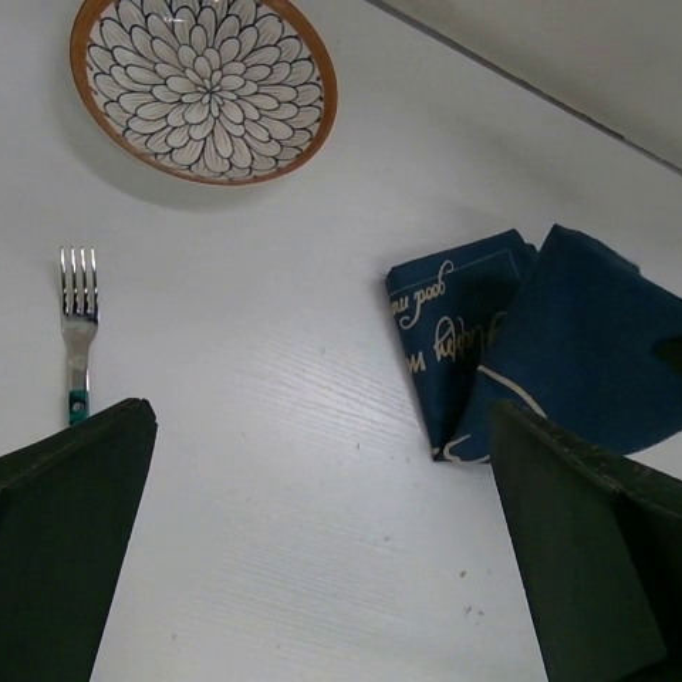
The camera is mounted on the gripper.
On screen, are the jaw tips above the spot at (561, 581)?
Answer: Yes.
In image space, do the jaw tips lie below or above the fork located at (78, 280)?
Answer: Below.
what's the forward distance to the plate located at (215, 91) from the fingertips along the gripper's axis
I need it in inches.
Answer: 14.6 inches.
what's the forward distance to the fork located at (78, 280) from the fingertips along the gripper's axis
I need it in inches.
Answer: 8.0 inches.
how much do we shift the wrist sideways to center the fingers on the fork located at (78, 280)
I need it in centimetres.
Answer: 18.0 centimetres left.
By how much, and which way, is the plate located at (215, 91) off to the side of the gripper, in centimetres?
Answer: 9.7 centimetres left.
